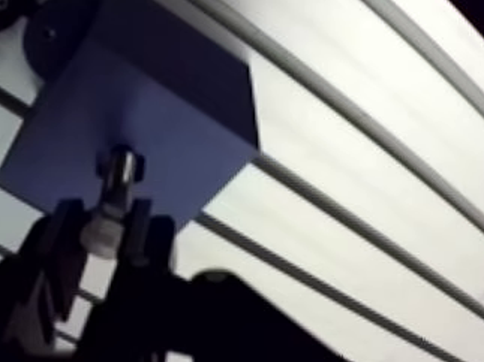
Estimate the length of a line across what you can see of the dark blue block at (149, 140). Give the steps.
Real span ≈ 7.3 cm
Opposite edges: (57, 79), (220, 187)
Span in the image = sqrt((220 - 57)^2 + (187 - 79)^2) = 196 px
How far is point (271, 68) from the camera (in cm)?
26.5
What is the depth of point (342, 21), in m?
0.251
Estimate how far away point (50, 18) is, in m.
0.242
